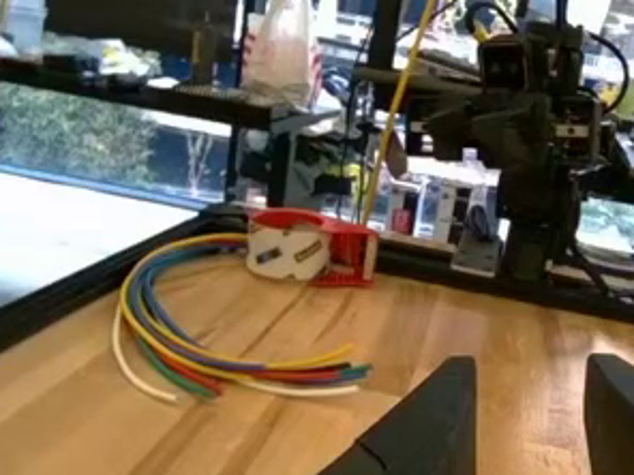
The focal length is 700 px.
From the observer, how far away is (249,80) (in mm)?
2353

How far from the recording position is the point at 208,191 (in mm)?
3841

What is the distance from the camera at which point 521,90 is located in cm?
61.1

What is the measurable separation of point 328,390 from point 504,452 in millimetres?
135

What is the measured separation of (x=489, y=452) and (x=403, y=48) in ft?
3.017

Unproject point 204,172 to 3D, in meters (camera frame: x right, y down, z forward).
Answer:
(-0.568, -0.339, 3.830)

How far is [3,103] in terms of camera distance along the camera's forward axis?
4042mm

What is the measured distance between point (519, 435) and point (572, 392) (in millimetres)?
102

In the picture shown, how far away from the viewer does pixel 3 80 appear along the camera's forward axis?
230.4cm

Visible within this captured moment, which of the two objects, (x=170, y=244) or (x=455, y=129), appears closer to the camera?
(x=455, y=129)

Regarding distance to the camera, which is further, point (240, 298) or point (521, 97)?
point (240, 298)

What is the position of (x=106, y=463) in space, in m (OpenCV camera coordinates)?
(-0.116, 0.127, 0.412)

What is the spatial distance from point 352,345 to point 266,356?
78mm

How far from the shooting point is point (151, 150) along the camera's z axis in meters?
3.881

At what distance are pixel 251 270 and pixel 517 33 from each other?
0.352 meters

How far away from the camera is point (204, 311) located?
0.632 metres

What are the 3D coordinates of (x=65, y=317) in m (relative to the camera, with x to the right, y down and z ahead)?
(-0.195, 0.064, 0.592)

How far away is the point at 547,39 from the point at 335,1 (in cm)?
296.7

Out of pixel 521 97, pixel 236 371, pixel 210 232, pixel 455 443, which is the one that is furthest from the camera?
pixel 210 232

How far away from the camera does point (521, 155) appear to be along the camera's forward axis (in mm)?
566

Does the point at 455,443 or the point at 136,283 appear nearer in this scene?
the point at 455,443

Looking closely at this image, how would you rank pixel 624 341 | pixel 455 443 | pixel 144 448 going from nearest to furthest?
pixel 455 443, pixel 144 448, pixel 624 341

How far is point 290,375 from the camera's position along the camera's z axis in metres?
0.511
